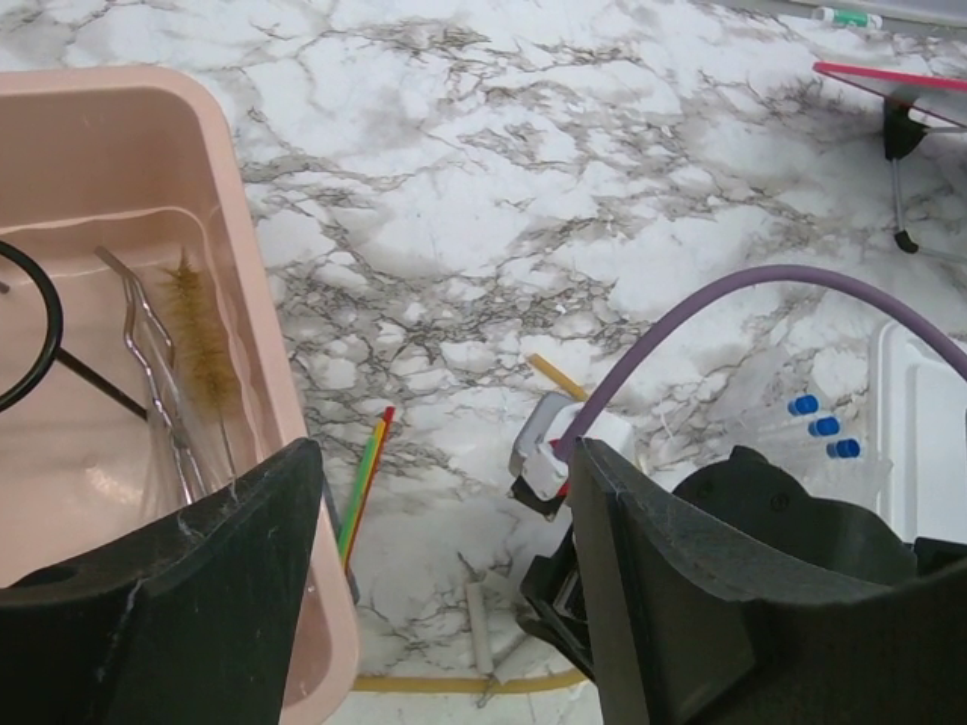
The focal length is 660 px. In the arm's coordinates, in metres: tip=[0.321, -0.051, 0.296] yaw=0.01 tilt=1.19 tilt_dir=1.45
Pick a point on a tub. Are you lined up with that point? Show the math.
Tub: at (256, 349)
Going straight down, the gripper lands at: (326, 528)
Gap right in the image ≈ -0.047 m
Gap up in the image ≈ 0.065 m
Image right, in the arm's axes = (cos(yaw), sin(yaw)) = (cos(0.01), sin(0.01)) = (1.000, 0.010)
Image up, in the arm's axes = (-sin(yaw), cos(yaw)) = (-0.010, 1.000)
Move = gap right × image right + gap up × image up = -0.047 × (1.000, 0.010) + 0.065 × (-0.010, 1.000) = (-0.048, 0.065) m
Target = tip + move = (0.321, -0.051) + (-0.048, 0.065) = (0.273, 0.014) m
Distance to move = √((-0.048)² + 0.065²) = 0.081 m
Lined up (within 0.02 m)? 0.081 ≥ 0.02, so no
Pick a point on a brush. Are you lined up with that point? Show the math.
Brush: at (200, 333)
Going straight down, the gripper lands at: (326, 528)
Gap right in the image ≈ -0.081 m
Gap up in the image ≈ 0.104 m
Image right, in the arm's axes = (cos(yaw), sin(yaw)) = (cos(0.01), sin(0.01)) = (1.000, 0.010)
Image up, in the arm's axes = (-sin(yaw), cos(yaw)) = (-0.010, 1.000)
Move = gap right × image right + gap up × image up = -0.081 × (1.000, 0.010) + 0.104 × (-0.010, 1.000) = (-0.082, 0.103) m
Target = tip + move = (0.321, -0.051) + (-0.082, 0.103) = (0.239, 0.052) m
Distance to move = √((-0.082)² + 0.103²) = 0.132 m
Lined up (within 0.02 m)? 0.132 ≥ 0.02, so no
